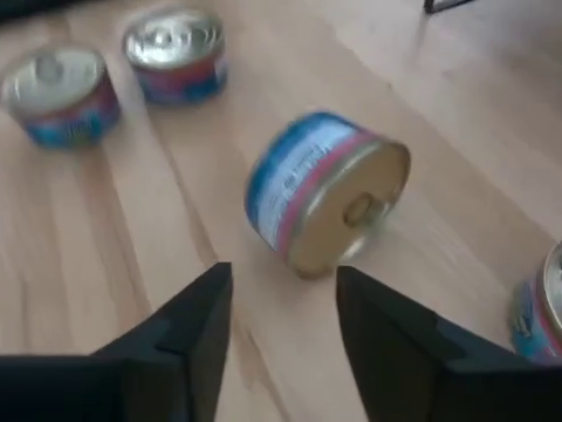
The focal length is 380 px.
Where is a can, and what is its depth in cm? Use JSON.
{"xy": [329, 174], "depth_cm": 16.6}
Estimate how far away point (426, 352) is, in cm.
6.2
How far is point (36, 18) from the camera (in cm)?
44.0
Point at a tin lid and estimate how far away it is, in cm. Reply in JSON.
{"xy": [176, 35], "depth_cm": 31.4}
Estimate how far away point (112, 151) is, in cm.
30.2
